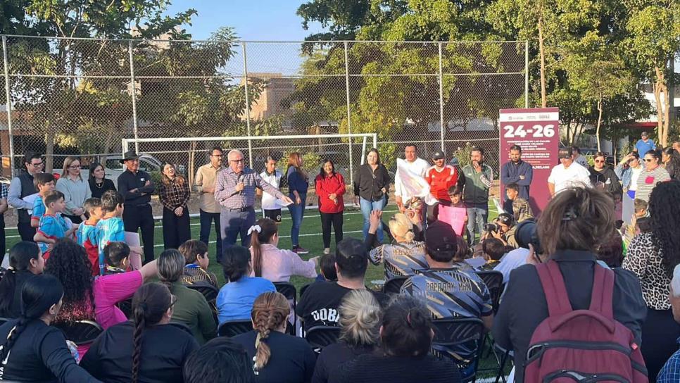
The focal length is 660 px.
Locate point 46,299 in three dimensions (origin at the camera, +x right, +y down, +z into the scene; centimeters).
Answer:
(-139, 51, 315)

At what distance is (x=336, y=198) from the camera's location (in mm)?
10422

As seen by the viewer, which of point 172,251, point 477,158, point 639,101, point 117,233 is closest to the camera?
point 172,251

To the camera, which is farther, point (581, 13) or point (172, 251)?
point (581, 13)

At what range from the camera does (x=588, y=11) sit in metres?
22.0

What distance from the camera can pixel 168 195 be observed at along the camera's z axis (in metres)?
9.31

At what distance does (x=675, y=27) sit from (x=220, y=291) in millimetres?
20879

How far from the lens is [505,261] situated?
17.6 ft

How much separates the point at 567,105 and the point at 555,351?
79.1 feet

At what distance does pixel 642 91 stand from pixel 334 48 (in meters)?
16.8

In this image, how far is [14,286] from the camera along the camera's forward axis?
14.5ft

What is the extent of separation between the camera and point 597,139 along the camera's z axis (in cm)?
2581

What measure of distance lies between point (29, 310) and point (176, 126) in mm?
14399

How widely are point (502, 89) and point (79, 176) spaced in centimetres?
1406

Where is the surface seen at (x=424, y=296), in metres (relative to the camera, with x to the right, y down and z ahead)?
(0.50, 0.62, 3.91)

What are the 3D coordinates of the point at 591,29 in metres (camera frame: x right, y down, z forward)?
(9.04, -5.83, 23.88)

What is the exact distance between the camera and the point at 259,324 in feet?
11.0

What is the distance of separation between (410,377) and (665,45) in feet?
71.3

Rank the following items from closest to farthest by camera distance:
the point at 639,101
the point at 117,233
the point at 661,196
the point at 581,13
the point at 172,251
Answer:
the point at 661,196 < the point at 172,251 < the point at 117,233 < the point at 581,13 < the point at 639,101

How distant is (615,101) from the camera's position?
86.2 ft

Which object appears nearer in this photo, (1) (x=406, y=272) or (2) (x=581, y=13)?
(1) (x=406, y=272)

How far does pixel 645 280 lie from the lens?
3709 mm

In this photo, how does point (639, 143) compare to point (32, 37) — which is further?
point (639, 143)
